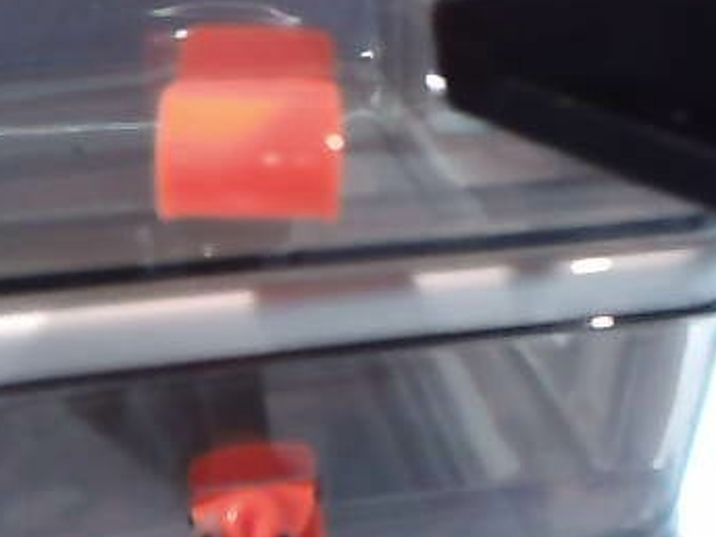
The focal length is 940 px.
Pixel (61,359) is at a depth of 9.8 centimetres.
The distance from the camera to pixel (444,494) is 12.1 centimetres.
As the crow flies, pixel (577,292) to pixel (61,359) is 5.7 centimetres.
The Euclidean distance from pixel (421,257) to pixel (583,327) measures 2.2 centimetres.
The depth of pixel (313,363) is 10.5 centimetres.
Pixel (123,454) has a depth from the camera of 10.6 centimetres.
